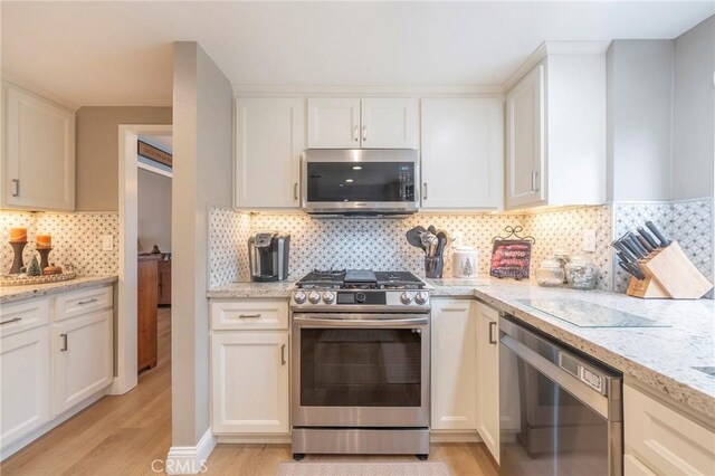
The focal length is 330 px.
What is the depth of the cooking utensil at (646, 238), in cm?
163.7
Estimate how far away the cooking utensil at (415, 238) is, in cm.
242.8
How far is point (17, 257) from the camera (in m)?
2.307
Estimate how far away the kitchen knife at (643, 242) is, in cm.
163.8
